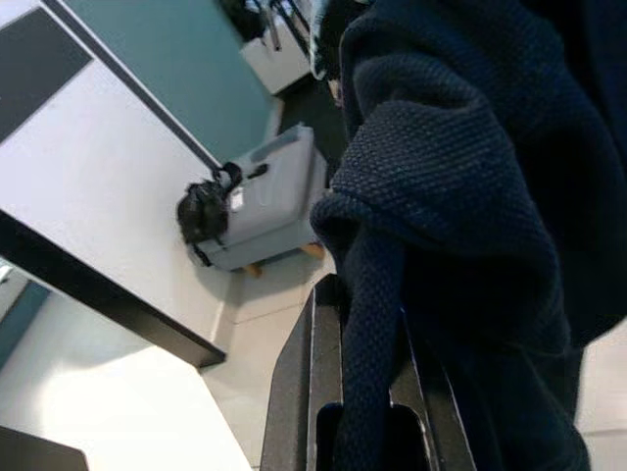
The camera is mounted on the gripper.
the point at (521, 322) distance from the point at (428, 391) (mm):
31
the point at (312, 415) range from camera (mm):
61
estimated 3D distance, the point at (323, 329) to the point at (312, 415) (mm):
18
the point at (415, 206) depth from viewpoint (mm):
66
